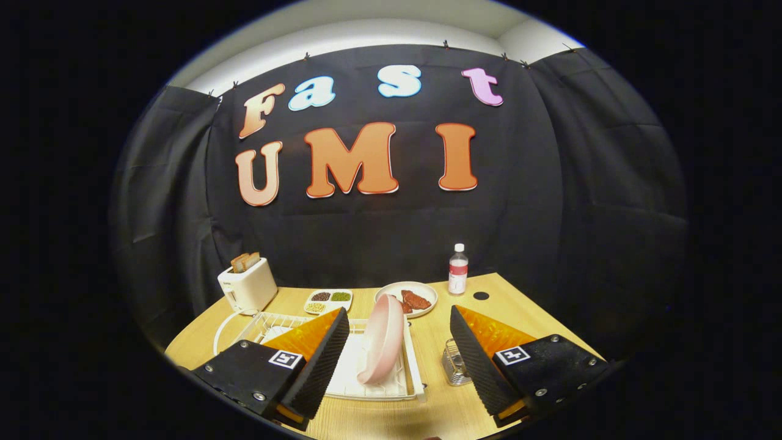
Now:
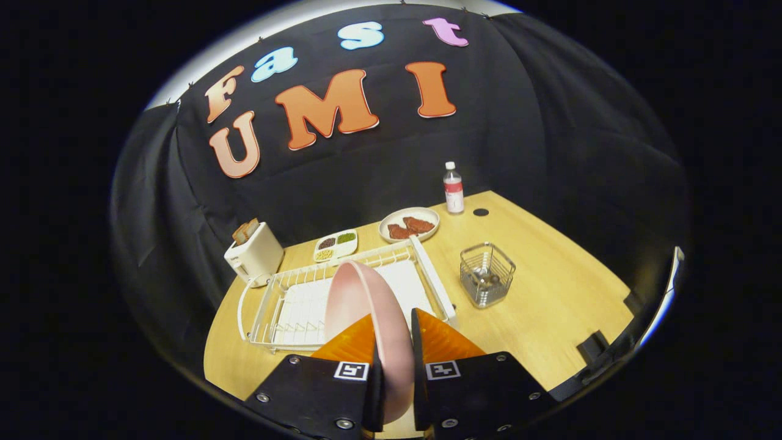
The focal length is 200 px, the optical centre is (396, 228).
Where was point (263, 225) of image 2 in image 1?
[263, 260]
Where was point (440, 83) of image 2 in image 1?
[467, 151]
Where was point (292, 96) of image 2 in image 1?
[321, 139]
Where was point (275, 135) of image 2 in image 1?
[297, 176]
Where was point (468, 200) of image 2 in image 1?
[471, 282]
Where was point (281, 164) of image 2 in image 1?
[296, 207]
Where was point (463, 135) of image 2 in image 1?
[479, 212]
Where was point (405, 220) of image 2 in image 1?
[404, 293]
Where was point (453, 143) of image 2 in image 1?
[467, 220]
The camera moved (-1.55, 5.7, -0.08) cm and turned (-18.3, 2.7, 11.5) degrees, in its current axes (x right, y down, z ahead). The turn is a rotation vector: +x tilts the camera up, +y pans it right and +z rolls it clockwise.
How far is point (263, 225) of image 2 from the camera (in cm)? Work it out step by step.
Match in image 1: (263, 260)
Lens distortion: too large to triangulate
Depth ≈ 56.6 cm
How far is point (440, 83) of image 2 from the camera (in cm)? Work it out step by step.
Match in image 1: (467, 151)
Lens distortion: too large to triangulate
Depth ≈ 53.3 cm
